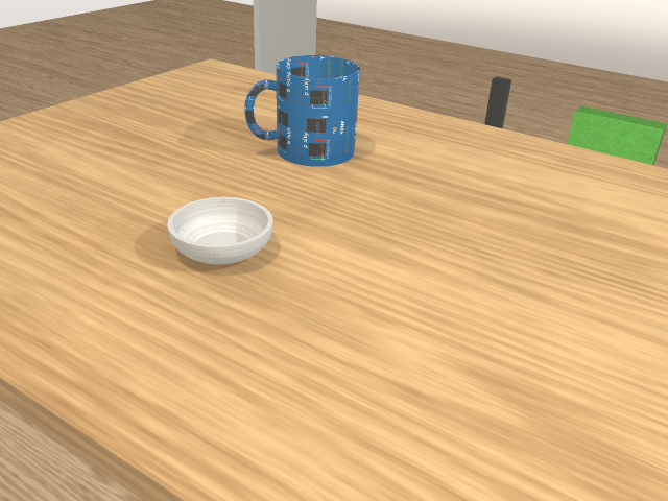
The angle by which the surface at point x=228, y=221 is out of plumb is 44 degrees.
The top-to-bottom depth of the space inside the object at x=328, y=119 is 0.091 m.
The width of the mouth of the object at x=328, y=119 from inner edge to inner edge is 0.086 m.
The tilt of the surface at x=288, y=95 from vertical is 0 degrees.
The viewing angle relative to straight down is 58 degrees.
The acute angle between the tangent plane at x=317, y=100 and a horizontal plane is 90 degrees.
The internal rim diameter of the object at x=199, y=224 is 0.078 m.
